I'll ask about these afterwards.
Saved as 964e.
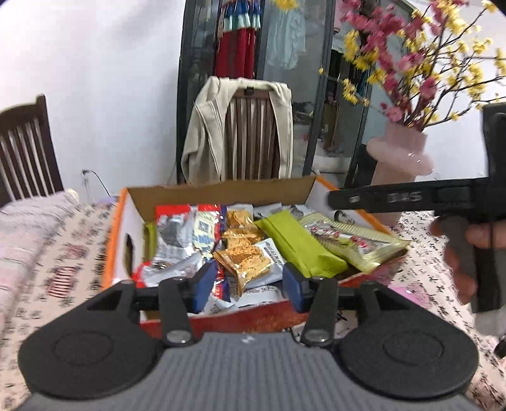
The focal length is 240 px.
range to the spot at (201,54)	1342 mm
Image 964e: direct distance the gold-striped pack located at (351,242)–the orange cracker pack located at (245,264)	118 mm
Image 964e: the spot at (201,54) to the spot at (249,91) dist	715 mm
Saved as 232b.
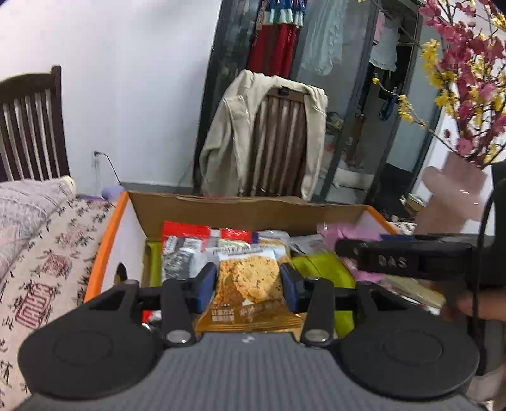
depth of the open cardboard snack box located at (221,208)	258 mm
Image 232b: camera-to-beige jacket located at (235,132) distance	880 mm
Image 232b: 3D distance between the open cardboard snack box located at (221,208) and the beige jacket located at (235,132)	691 mm
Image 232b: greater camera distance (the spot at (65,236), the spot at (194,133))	the spot at (194,133)
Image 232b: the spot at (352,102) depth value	1595 mm
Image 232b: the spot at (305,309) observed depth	94 mm
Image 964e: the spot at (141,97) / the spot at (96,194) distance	690 mm
